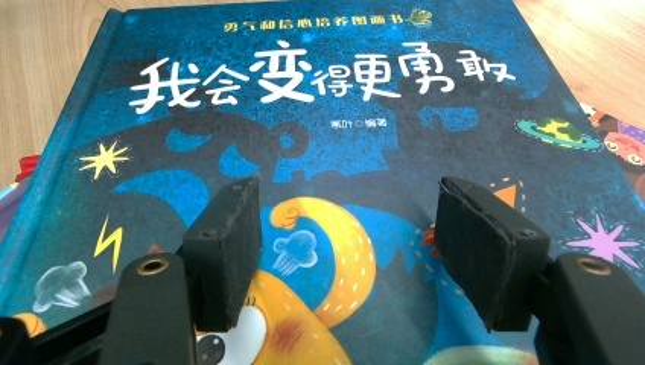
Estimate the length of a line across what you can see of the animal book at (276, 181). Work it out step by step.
Real span ≈ 21.7 cm
Opposite edges: (31, 181), (627, 181)
Span in pixels = 627 - 31 = 596 px
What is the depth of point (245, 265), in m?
0.077
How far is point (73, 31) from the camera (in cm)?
21.3
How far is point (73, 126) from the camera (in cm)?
13.4
